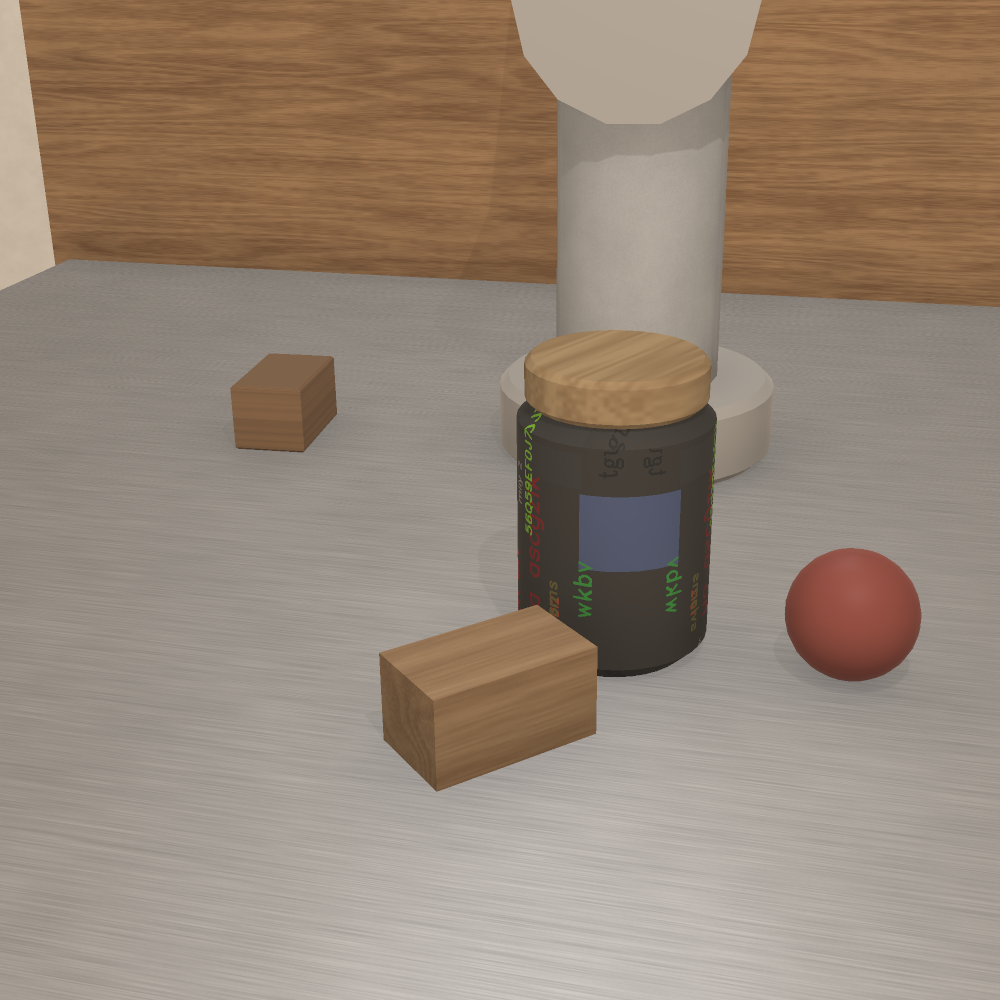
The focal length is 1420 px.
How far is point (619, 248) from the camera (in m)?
0.592
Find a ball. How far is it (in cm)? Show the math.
Location: (853, 614)
Edges: (805, 566), (901, 662)
Size in pixels = √((901 − 805)² + (662 − 566)²) = 136 px
True size ≈ 4.2 cm
Depth = focal length × true size / size in pixels = 1420 × 4.2 / 136 = 43.9 cm
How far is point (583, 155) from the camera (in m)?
0.586
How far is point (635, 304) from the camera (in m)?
0.600
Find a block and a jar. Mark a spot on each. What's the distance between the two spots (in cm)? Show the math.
Block: pixel (488, 695), depth ≈ 40.6 cm
Jar: pixel (618, 493), depth ≈ 43.4 cm
Offset in the image plane ≈ 7.0 cm
Depth offset = 43.4 − 40.6 = 2.8 cm
Distance = √(offset in the image plane² + depth offset²) = √(7.0² + 2.8²) = 7.5 cm
